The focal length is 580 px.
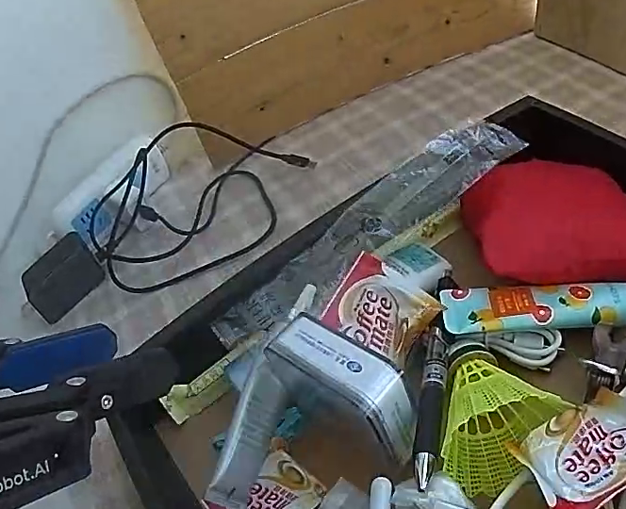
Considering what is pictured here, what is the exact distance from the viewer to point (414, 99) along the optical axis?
1.723 feet

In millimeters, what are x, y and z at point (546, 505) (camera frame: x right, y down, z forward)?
(97, 106, 215)

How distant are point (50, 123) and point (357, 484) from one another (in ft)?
1.484

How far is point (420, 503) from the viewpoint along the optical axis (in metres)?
0.210

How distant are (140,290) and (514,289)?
0.300 metres

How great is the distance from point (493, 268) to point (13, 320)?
458mm

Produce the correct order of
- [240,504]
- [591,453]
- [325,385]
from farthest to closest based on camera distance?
[240,504]
[325,385]
[591,453]

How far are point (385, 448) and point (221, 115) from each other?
390 millimetres

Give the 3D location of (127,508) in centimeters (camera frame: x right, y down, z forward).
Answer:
(-12.0, 14.5, 31.8)

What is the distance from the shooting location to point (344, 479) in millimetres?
268

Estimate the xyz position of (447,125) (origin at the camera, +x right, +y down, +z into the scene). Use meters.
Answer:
(0.108, -0.111, 0.475)

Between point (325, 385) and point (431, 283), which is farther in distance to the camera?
point (431, 283)

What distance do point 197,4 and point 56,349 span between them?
1.227ft

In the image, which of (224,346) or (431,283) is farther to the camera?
(224,346)

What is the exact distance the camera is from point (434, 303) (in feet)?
0.945

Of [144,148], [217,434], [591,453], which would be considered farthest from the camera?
[144,148]

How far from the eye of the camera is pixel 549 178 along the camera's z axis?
32.8 cm

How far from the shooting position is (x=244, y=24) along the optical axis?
51.8cm

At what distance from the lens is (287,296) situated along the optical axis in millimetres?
335

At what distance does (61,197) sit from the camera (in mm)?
558

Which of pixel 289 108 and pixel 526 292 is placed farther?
pixel 289 108

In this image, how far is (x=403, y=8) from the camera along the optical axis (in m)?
0.560

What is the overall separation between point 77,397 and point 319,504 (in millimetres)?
132
